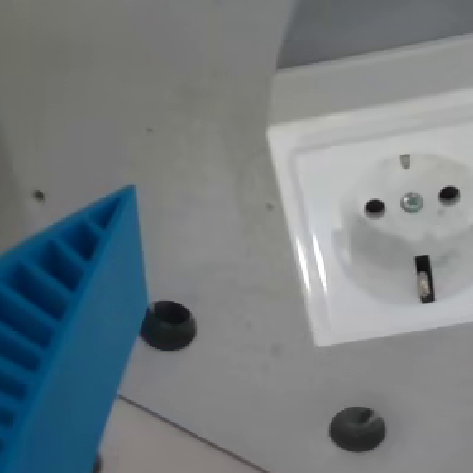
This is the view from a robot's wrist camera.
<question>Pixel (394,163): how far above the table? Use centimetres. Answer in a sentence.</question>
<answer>Its height is 4.7 centimetres.</answer>
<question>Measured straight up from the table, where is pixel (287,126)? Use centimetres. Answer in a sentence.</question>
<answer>Its height is 4.6 centimetres.</answer>
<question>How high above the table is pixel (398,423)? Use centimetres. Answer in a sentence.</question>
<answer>It's 0.0 centimetres up.</answer>
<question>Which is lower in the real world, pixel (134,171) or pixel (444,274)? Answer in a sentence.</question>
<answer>It's pixel (134,171).</answer>
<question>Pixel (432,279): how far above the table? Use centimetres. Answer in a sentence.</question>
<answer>It's 4.3 centimetres up.</answer>
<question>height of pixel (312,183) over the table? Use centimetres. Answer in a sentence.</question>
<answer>Its height is 5.0 centimetres.</answer>
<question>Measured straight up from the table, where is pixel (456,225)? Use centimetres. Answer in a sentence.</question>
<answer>Its height is 3.6 centimetres.</answer>
